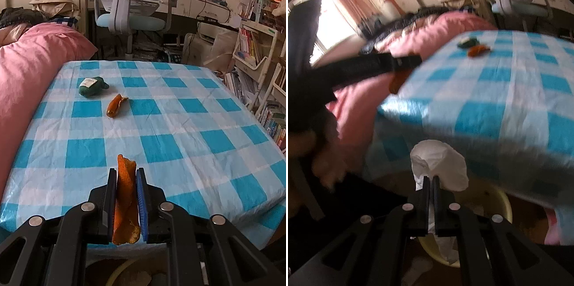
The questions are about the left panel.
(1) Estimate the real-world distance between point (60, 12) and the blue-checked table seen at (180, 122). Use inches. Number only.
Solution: 44
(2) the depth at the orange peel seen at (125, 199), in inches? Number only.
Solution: 4
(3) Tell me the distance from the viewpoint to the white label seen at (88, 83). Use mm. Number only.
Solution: 326
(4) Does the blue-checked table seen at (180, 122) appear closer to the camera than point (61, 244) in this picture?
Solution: Nope
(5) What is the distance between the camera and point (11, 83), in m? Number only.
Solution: 0.26
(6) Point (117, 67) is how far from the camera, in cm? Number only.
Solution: 45
